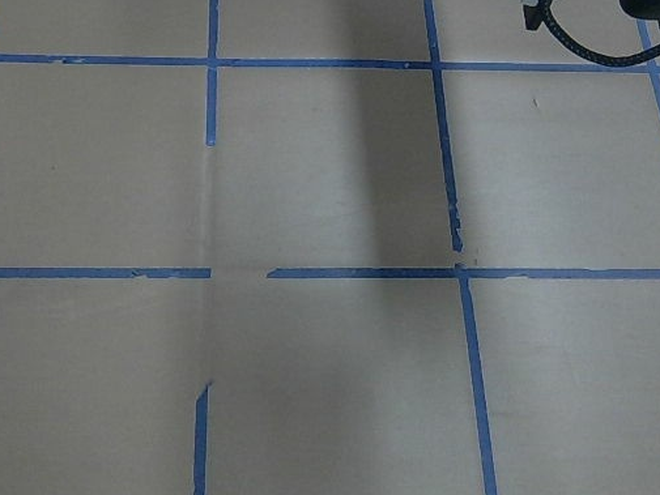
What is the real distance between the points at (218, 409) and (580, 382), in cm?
32.6
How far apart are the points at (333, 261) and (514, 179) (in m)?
0.207
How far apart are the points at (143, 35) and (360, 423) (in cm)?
46.4
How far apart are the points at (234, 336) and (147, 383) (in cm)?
8.7
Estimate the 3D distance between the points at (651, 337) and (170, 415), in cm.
44.3
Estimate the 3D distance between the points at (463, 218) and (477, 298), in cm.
8.3
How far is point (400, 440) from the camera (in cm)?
78.5
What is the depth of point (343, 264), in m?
0.860
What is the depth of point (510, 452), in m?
0.785
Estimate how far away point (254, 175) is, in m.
0.907
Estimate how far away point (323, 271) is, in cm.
86.1
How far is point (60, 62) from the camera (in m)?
0.958
